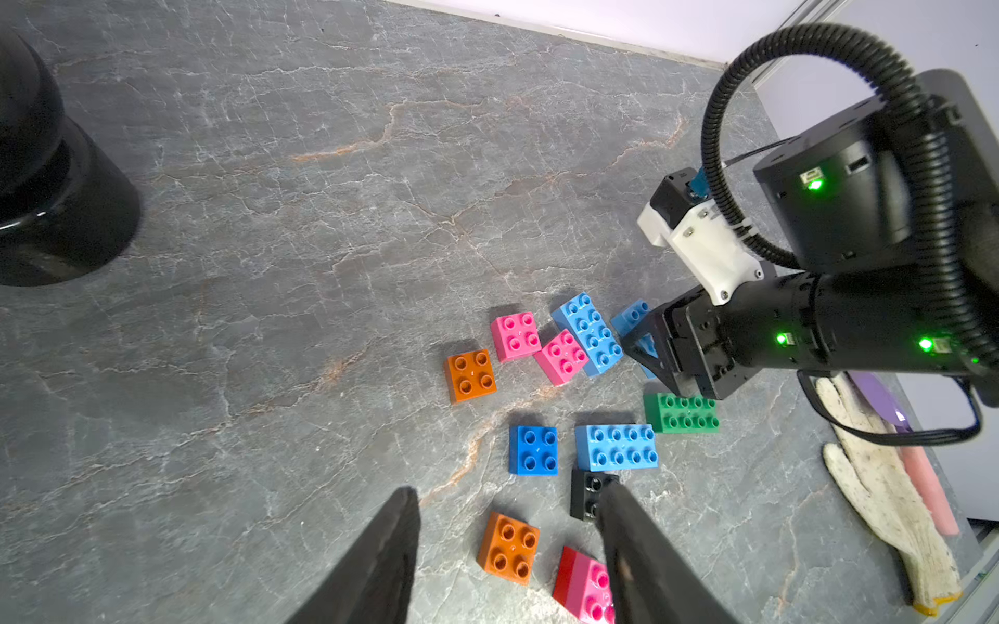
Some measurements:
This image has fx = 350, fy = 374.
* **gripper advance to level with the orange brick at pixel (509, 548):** 7.7 centimeters
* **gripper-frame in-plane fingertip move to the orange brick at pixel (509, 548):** 0.3 centimeters to the right; 15.0 centimeters down
